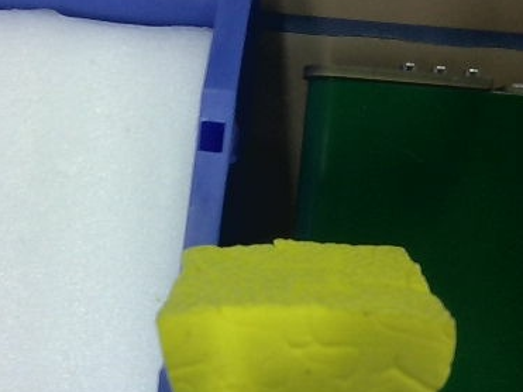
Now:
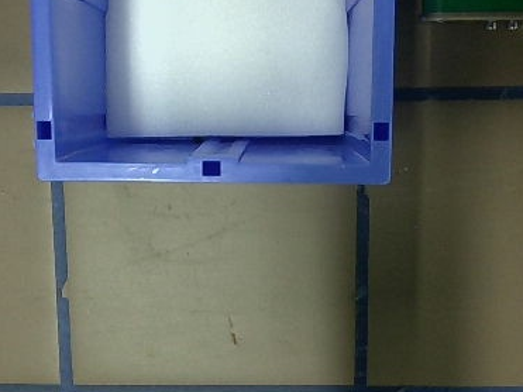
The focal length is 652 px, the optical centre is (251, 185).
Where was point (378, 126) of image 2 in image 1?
out of view
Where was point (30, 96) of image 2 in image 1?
out of view
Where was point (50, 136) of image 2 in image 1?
out of view
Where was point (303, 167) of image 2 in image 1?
out of view
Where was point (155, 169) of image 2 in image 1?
out of view
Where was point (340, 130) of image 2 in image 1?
out of view
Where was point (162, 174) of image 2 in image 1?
out of view
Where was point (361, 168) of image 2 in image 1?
out of view
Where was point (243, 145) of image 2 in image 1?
out of view
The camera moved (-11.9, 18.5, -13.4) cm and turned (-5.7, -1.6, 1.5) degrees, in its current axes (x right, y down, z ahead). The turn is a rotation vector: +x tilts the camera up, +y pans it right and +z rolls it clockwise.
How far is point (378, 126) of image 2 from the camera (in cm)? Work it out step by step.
Same point in image 1: out of view, so can't triangulate
Estimated depth ≈ 35.8 cm
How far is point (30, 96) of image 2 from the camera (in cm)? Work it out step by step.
Same point in image 1: out of view, so can't triangulate
Estimated depth ≈ 50.4 cm
